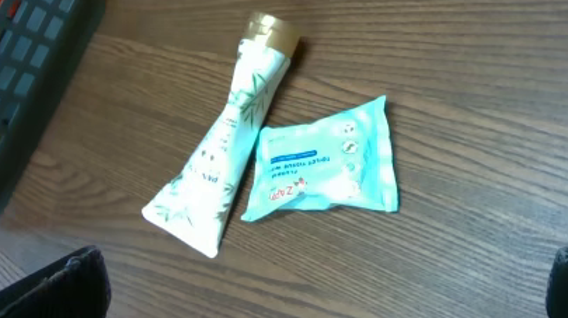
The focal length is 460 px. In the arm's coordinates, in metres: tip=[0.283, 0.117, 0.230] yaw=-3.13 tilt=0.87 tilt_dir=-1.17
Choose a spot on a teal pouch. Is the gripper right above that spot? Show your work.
Teal pouch: at (324, 170)
Going straight down, the gripper lands at: (476, 273)
Offset right in the picture ≈ -0.100 m
Offset up in the picture ≈ 0.073 m
Picture right, in the arm's axes = (cos(yaw), sin(yaw)) = (cos(-3.13), sin(-3.13)) = (-1.000, -0.012)
Picture up, in the arm's axes = (-sin(yaw), cos(yaw)) = (0.012, -1.000)
Move = offset right · picture right + offset up · picture up = -0.100 · (-1.000, -0.012) + 0.073 · (0.012, -1.000) = (0.101, -0.072) m
Target = tip + move = (0.283, 0.117) + (0.101, -0.072) = (0.384, 0.045) m
Distance to move = √(0.101² + (-0.072)²) = 0.124 m
Lined up (within 0.02 m)? 0.124 ≥ 0.02, so no
